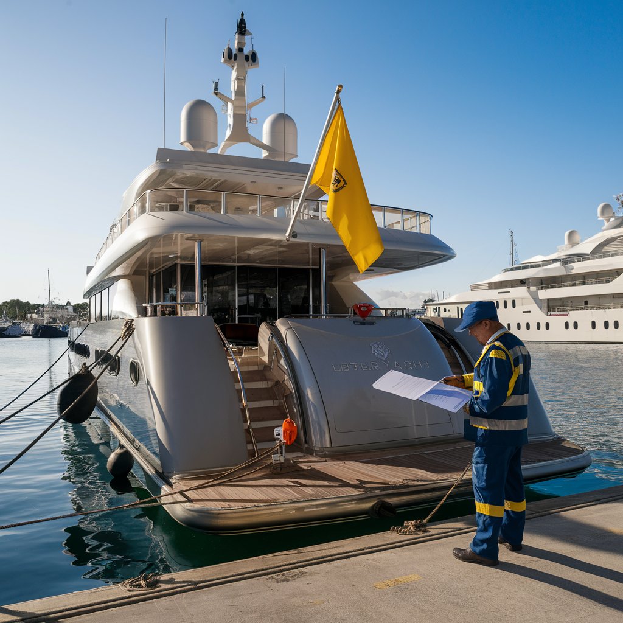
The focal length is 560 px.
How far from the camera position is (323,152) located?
29.4 ft

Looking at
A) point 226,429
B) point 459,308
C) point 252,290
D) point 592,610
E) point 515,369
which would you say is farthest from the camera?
point 459,308

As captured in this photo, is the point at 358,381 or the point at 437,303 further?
the point at 437,303

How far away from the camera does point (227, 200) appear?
13.0m

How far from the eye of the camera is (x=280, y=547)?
5922mm

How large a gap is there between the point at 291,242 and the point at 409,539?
6.66m

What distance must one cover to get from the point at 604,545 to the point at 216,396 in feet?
14.6

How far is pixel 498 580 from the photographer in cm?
393

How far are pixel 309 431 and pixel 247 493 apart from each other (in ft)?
6.37

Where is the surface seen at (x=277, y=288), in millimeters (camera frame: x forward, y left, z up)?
(13953, 854, 567)

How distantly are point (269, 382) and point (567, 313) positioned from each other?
5069cm

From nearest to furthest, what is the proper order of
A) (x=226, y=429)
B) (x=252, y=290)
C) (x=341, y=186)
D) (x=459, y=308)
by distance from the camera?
(x=226, y=429) → (x=341, y=186) → (x=252, y=290) → (x=459, y=308)

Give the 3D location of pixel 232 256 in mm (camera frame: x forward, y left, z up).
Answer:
(12367, 1735, 1212)

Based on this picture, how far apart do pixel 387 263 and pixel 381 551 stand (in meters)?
9.10

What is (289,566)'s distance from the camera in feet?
14.0

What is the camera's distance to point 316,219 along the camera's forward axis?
10992mm

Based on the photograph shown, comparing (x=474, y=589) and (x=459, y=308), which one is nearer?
(x=474, y=589)

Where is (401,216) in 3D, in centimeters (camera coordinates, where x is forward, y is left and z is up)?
(1155, -186, 196)

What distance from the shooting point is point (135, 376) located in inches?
326

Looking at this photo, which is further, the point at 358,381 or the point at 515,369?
the point at 358,381

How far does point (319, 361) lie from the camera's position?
7918mm

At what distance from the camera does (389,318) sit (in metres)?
9.17

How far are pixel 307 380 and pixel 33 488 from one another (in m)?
5.08
